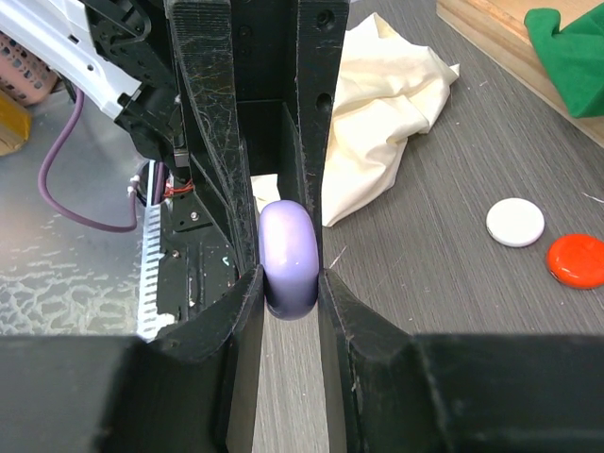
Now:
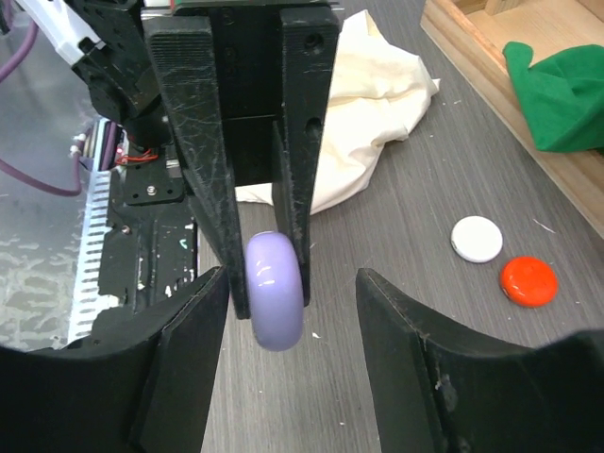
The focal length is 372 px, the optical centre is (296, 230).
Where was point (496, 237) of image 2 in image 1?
[537, 217]
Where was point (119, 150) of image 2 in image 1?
[167, 185]
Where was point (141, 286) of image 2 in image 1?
[191, 303]
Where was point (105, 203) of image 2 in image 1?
[158, 233]
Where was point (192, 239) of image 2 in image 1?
[233, 256]
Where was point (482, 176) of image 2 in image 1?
[517, 156]
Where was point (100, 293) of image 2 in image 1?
[158, 312]
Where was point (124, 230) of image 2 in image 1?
[174, 255]
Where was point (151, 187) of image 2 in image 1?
[194, 213]
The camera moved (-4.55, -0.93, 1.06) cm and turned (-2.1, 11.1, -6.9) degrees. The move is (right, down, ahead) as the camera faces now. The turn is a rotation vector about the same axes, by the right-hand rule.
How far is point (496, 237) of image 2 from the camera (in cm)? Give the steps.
Match in image 1: (537, 217)
Lens distortion: small
Without the rotation = (537, 217) rotated by (2.1, -11.1, 6.9) degrees = (446, 227)
Disparity in x = 446 − 496 = -50 px
Pixels from centre = 446 − 296 = 150 px
Depth = (focal length × move right − pixels from centre × move ahead) ÷ disparity = (372 × (-4.55) − 150 × 1.06) ÷ (-50) = (-1692.6 − 159) ÷ (-50) = -1851.6 ÷ (-50) = 37.0 cm
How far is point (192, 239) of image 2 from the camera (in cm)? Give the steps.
Match in image 1: (233, 256)
Lens distortion: small
Without the rotation = (233, 256) rotated by (2.1, -11.1, 6.9) degrees = (154, 231)
Disparity in x = 154 − 192 = -38 px
Pixels from centre = 154 − 296 = -142 px
Depth = (focal length × move right − pixels from centre × move ahead) ÷ disparity = (372 × (-4.55) − (-142) × 1.06) ÷ (-38) = (-1692.6 − (-150.52)) ÷ (-38) = -1542.08 ÷ (-38) = 40.6 cm
